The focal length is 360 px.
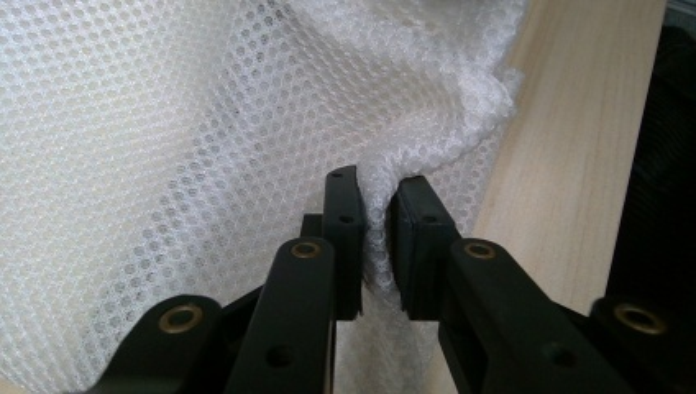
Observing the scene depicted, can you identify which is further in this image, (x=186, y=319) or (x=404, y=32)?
(x=404, y=32)

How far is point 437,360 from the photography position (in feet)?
0.343

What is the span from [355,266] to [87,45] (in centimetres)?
12.0

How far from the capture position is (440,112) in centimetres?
9.3

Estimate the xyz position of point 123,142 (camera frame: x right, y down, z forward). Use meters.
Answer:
(-0.072, -0.018, 0.113)

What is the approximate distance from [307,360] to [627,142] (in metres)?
0.146

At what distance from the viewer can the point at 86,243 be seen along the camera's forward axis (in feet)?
0.346

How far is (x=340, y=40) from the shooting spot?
0.344 ft

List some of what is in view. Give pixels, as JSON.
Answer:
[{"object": "mesh", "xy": [164, 123]}]

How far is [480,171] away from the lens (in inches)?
4.26

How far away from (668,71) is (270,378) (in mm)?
197

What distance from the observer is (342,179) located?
0.301 ft

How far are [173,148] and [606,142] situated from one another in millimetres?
153

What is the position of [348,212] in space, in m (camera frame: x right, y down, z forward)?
(0.000, 0.003, 0.077)

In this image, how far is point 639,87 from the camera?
138 mm

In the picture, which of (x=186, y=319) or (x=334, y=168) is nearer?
(x=186, y=319)

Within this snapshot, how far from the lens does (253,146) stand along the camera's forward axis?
11.1 cm
